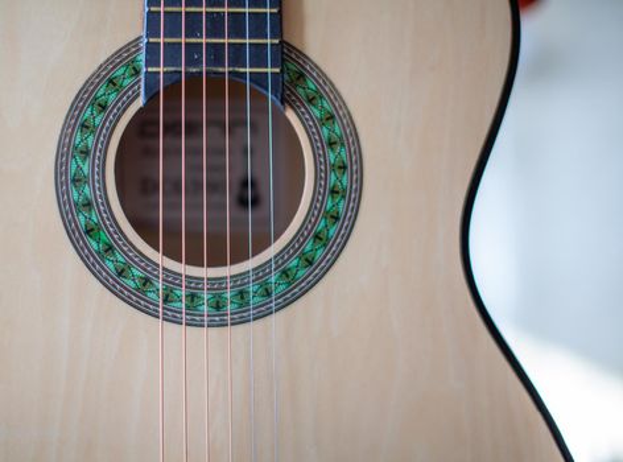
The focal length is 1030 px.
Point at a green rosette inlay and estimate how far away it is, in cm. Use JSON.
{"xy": [213, 296], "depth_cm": 44.3}
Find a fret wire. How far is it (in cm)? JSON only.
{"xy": [217, 70], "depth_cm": 44.2}
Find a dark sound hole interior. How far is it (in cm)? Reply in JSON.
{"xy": [240, 178], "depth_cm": 50.8}
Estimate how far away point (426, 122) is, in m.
0.452
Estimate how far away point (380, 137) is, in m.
0.451
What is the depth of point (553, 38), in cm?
53.7
